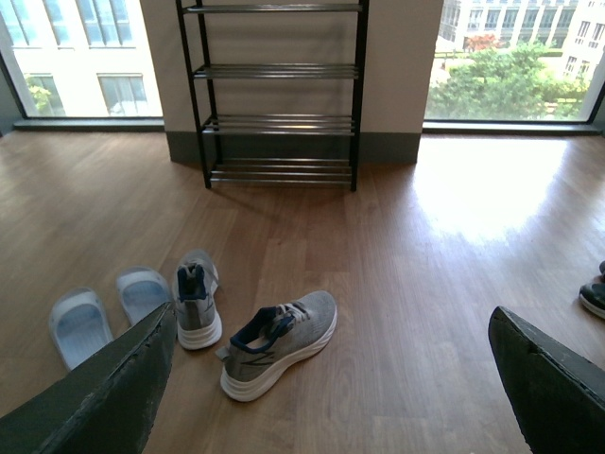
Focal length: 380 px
Quick one: depth of the point at column 35, row 210? Answer in a sentence. I'd say 1151 millimetres.
I need to know which is nearer the camera, the point at column 46, row 245 or the point at column 28, row 133. Reply in plain English. The point at column 46, row 245, by the look of it.
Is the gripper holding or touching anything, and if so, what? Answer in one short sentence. The gripper isn't holding or touching anything.
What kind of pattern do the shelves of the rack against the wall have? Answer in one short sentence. The shelves are made of parallel horizontal bars with gaps between them.
Can you tell me whether the angled sneaker at column 278, row 342 or the point at column 443, row 176 is closer to the camera? Answer in a sentence. The nearer one is the angled sneaker at column 278, row 342.
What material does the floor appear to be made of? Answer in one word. Wood
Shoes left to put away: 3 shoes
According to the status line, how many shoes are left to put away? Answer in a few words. 3 shoes
Work out how far the point at column 35, row 210 is from the angled sneaker at column 278, row 342. Answer in a sentence. It comes to 972 millimetres.
